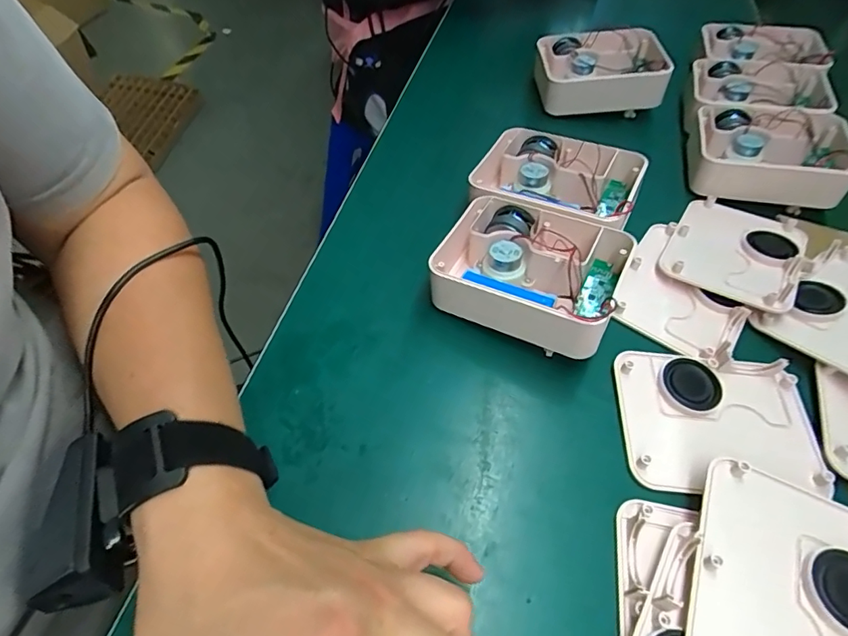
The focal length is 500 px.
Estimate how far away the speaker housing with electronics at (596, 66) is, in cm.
55.5
